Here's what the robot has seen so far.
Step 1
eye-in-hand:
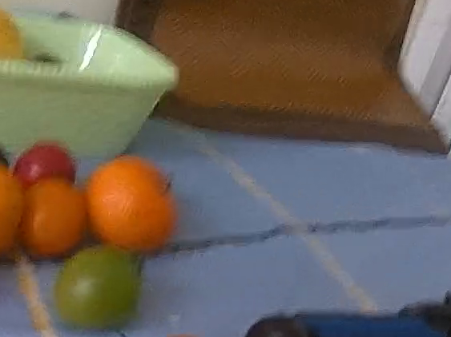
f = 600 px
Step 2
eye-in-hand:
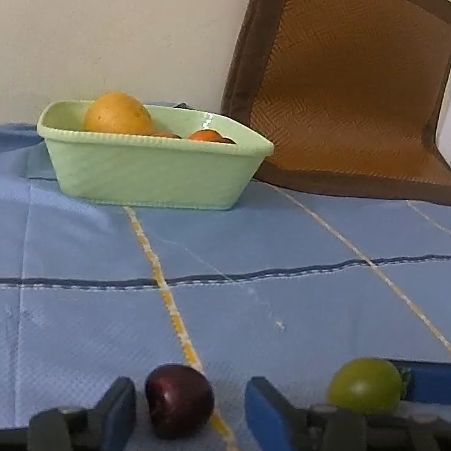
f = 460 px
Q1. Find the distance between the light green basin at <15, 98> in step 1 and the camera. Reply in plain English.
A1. The distance from the camera to the light green basin at <15, 98> in step 1 is 11.3 in.

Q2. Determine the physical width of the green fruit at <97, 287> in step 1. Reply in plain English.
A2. The breadth of the green fruit at <97, 287> in step 1 is about 1.2 in.

